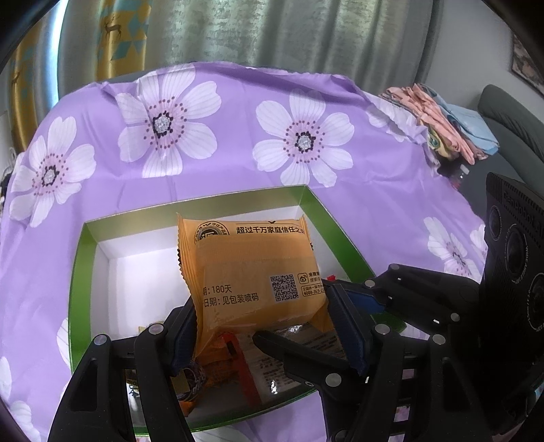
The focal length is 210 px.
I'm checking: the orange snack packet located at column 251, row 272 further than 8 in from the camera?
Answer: no
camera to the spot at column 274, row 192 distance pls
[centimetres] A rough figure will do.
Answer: around 24 cm
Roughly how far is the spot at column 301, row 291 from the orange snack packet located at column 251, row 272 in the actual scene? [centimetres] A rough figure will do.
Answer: around 3 cm
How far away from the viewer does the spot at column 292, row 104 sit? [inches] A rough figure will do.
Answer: around 15 in
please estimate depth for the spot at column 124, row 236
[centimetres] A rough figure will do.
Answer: around 19 cm
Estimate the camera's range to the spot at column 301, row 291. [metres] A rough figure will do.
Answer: around 0.10 m
